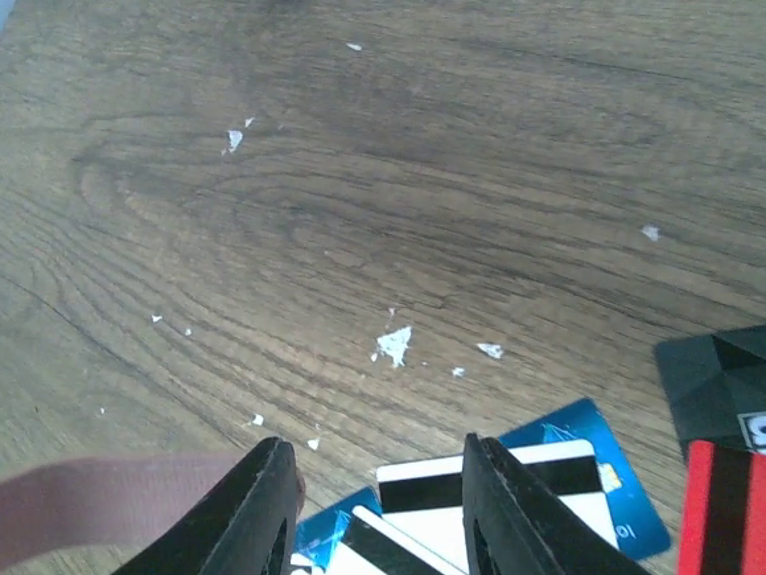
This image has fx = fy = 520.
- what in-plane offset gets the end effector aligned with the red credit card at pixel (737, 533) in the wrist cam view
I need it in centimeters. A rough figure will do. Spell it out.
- Right by eleven centimetres / down by seven centimetres.
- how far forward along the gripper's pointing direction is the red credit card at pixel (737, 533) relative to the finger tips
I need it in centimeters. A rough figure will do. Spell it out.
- Four centimetres.
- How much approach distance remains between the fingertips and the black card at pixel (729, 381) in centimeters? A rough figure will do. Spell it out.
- Seven centimetres.
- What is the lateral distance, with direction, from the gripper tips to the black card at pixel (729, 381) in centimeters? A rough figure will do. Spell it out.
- Right by twelve centimetres.
